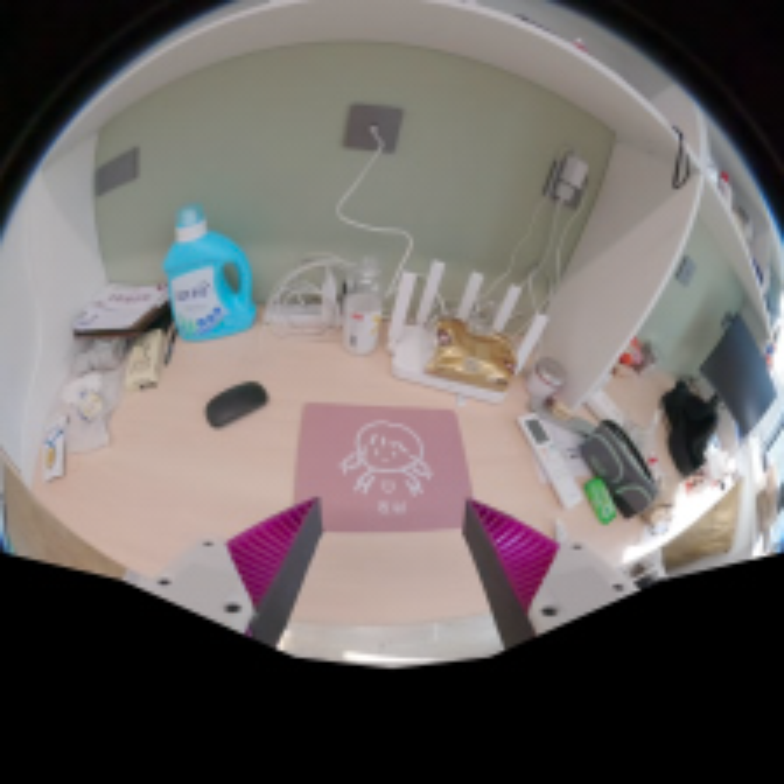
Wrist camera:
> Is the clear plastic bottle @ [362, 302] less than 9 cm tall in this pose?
No.
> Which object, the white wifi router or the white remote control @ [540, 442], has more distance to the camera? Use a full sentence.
Comparing the white remote control @ [540, 442] and the white wifi router, the more distant object is the white wifi router.
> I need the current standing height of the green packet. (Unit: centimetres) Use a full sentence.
The green packet stands 2.5 cm high.
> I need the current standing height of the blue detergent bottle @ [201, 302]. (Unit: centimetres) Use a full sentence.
In this pose, the height of the blue detergent bottle @ [201, 302] is 26.2 cm.
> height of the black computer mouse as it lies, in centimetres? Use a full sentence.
As it sits, the black computer mouse is 2.1 cm tall.
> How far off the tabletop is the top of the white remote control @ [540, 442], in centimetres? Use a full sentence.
Measured up from the tabletop, the highest point of the white remote control @ [540, 442] is at 2.2 cm.
